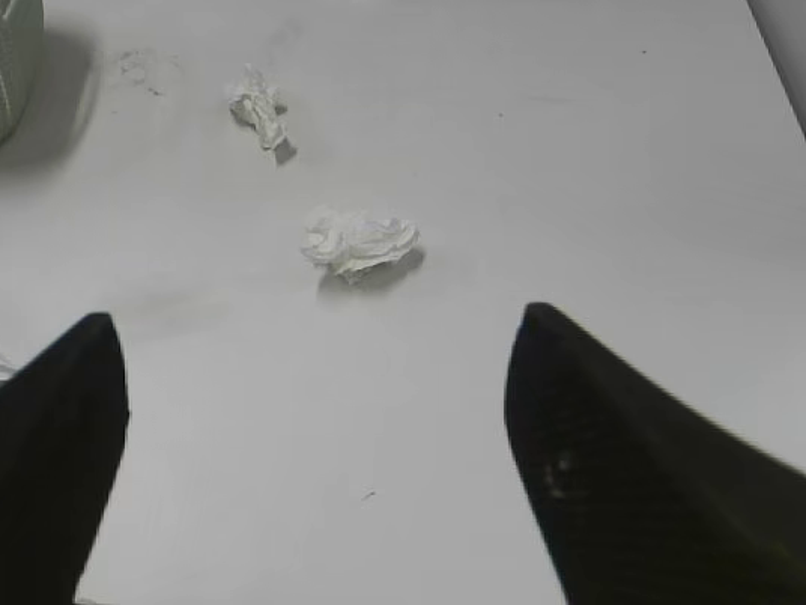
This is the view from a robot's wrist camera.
To line the gripper up with the crumpled wad, it needs to move 0.9 inches to the right.
